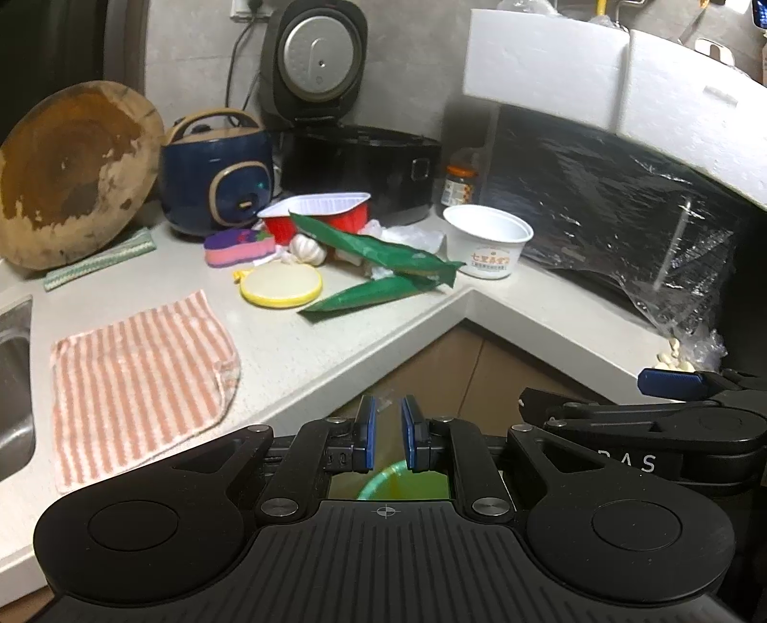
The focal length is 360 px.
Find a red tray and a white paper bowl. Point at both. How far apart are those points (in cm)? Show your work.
Red tray: at (321, 216), depth ≈ 50.0 cm
White paper bowl: at (489, 245), depth ≈ 50.3 cm
Offset across the image ≈ 24.9 cm
Depth offset = 50.3 - 50.0 = 0.3 cm
Straight-line distance = √(offset across the image² + depth offset²) = √(24.9² + 0.3²) = 24.9 cm
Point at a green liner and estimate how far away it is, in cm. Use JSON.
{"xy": [403, 484], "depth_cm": 66.1}
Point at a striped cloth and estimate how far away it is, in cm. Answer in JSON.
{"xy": [139, 379], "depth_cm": 30.4}
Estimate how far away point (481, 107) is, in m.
0.691
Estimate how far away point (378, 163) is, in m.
0.576
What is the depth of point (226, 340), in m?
0.369
